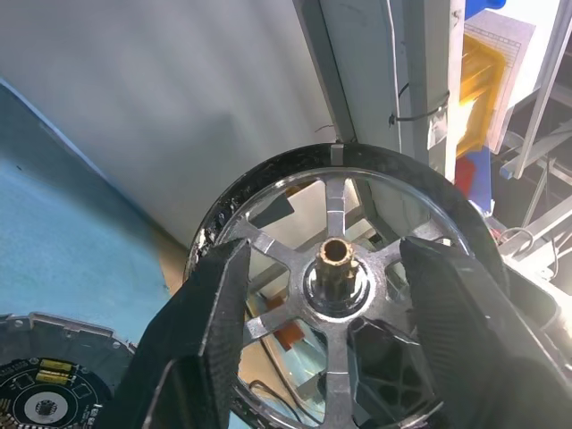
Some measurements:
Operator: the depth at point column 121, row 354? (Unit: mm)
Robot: Relative to the camera, point column 121, row 354 sits at a depth of 156 mm.
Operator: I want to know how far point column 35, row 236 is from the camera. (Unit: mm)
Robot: The range from the camera to point column 35, row 236 is 347 mm.
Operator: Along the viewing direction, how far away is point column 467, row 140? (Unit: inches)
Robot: Seen from the camera, point column 467, row 140 lies at a depth of 23.9 in.
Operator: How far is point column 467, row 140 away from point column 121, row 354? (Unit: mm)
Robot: The actual distance between point column 467, row 140 and point column 121, row 354 is close to 627 mm.
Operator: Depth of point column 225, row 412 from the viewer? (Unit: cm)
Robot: The distance from the camera to point column 225, row 412 is 7.0 cm.
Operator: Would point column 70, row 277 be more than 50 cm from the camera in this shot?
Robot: nope
